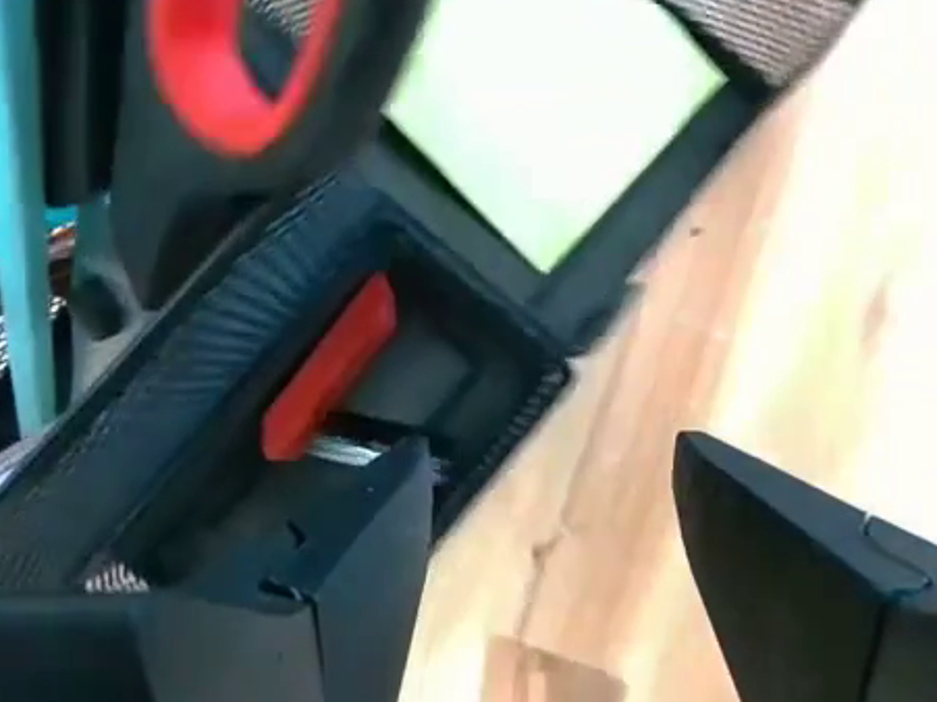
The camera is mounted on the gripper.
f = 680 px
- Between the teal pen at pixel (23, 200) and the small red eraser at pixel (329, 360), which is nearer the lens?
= teal pen
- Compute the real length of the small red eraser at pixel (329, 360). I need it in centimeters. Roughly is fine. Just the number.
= 5
